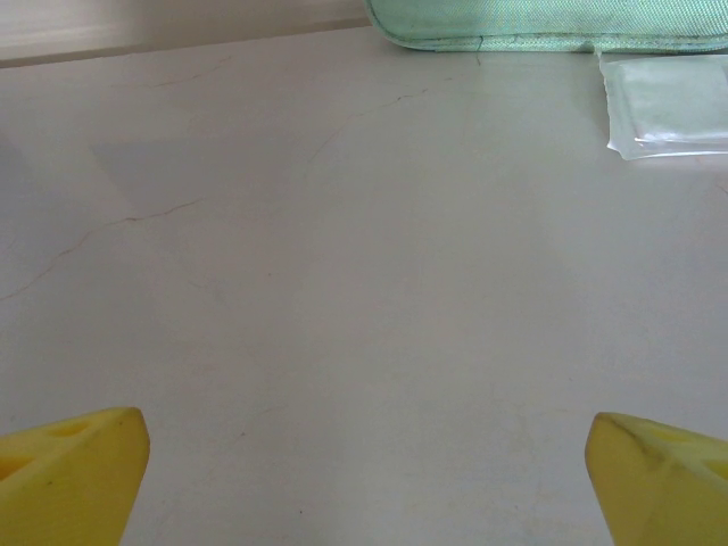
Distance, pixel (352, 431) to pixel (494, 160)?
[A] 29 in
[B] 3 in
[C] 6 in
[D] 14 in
C

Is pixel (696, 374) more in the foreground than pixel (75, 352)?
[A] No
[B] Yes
B

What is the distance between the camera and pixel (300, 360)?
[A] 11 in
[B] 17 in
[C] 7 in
C

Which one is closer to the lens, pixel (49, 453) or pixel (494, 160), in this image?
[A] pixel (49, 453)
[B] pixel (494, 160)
A

